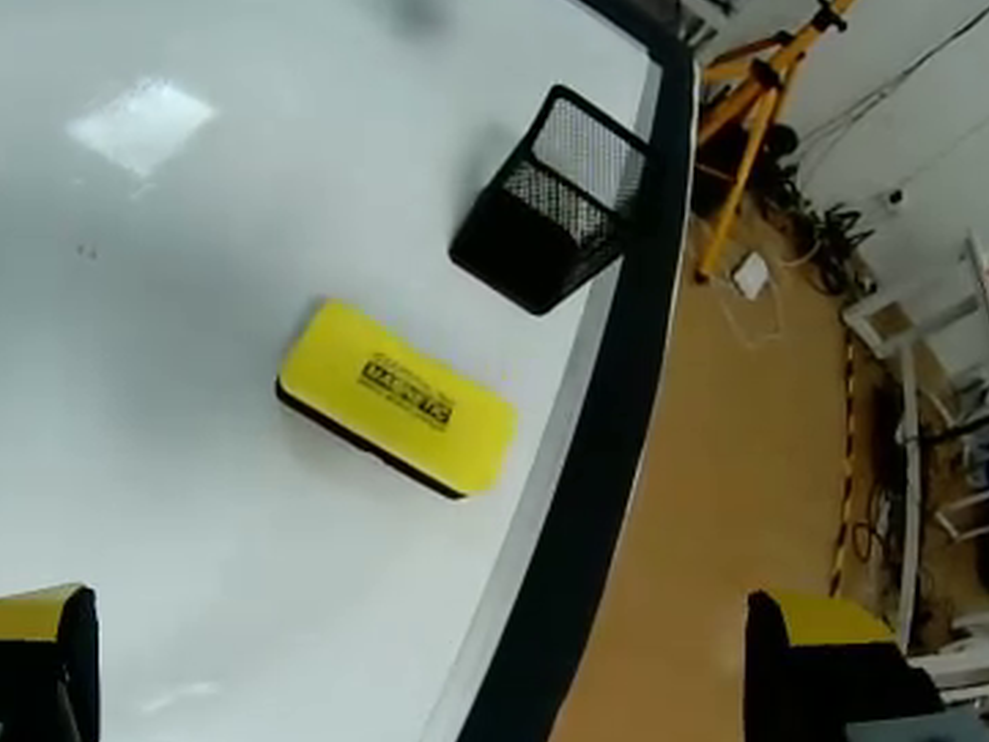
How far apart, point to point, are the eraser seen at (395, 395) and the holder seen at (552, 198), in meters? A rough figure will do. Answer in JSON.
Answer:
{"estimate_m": 0.12}
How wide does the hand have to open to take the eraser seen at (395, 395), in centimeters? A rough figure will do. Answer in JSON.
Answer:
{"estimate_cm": 5}
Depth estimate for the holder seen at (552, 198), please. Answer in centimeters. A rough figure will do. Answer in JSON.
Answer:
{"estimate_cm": 27}
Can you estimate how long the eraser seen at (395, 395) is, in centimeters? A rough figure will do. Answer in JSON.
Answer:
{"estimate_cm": 11}
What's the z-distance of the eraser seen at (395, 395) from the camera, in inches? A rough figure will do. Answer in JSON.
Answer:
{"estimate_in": 10}
